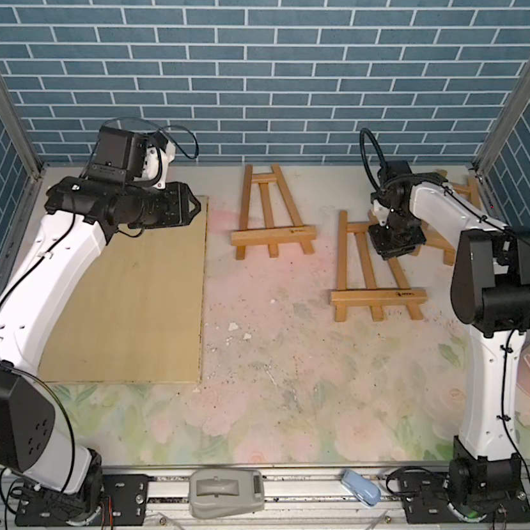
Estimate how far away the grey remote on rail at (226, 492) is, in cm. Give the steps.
Edge pixels: (226, 468), (226, 517)
Physical size ≈ 7.6 cm
Size in pixels = 517 - 468 = 49 px
Focal length ≈ 470 px
Distance from the camera = focal length × physical size / size in pixels = 470 × 7.6 / 49 = 72.9 cm
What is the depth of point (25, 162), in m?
1.23
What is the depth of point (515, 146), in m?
1.14
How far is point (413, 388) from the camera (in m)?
0.88
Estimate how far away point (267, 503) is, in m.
0.76
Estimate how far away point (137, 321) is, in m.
0.93
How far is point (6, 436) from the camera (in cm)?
42.4
